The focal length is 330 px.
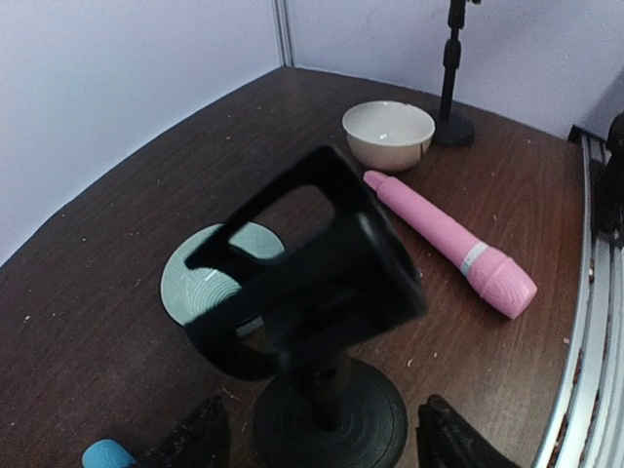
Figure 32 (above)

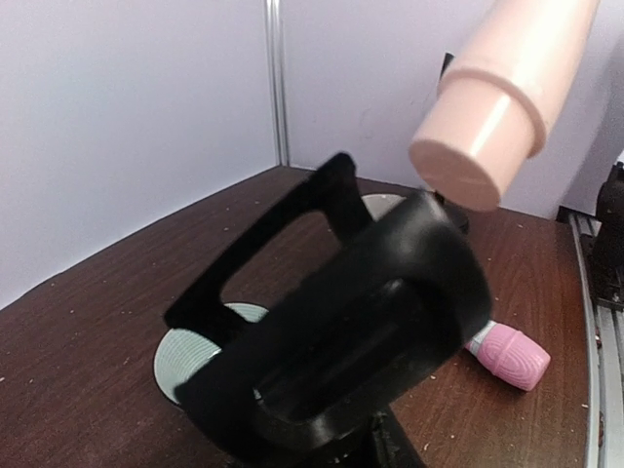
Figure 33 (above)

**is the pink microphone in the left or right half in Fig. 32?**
Right

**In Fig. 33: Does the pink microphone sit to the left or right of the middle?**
Right

